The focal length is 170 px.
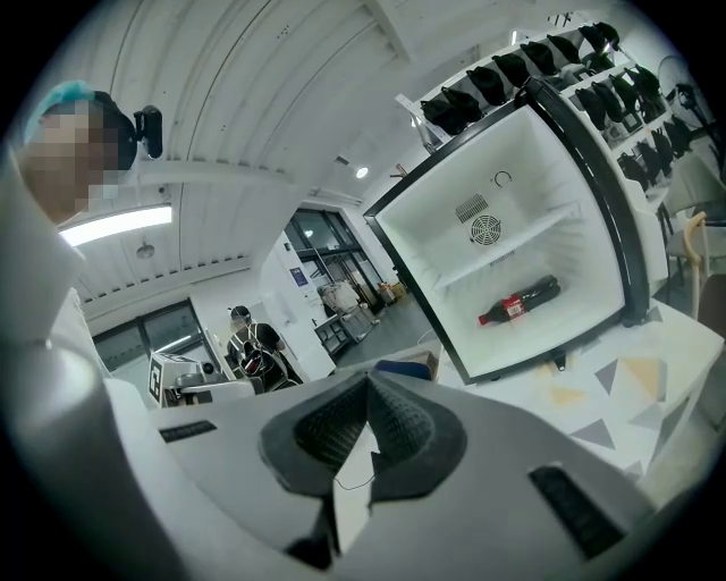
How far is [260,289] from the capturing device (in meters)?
2.743

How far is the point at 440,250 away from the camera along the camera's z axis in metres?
0.475

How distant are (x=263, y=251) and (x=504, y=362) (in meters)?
3.333

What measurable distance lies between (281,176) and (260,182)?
273 millimetres

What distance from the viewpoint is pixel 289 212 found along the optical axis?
7.504ft

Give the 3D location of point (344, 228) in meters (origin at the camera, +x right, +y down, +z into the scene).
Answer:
(-0.687, -1.963, 5.225)

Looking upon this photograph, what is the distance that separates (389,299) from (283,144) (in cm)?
405.6

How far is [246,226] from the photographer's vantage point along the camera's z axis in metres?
1.995

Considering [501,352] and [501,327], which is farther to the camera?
[501,327]

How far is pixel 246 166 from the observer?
130.2 cm

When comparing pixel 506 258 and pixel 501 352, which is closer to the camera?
pixel 501 352

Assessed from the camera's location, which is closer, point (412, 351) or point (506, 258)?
point (506, 258)

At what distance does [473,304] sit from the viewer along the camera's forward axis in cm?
47.1

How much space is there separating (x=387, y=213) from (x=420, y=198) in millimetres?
83

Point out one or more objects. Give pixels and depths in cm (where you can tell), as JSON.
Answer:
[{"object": "open fridge", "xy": [532, 215]}, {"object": "bottle", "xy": [517, 304], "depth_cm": 36.1}]

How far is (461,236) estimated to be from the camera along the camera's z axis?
1.437 ft

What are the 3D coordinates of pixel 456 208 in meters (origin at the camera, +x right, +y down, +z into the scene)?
(0.254, -0.231, 0.422)

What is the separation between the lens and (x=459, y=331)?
1.206 ft
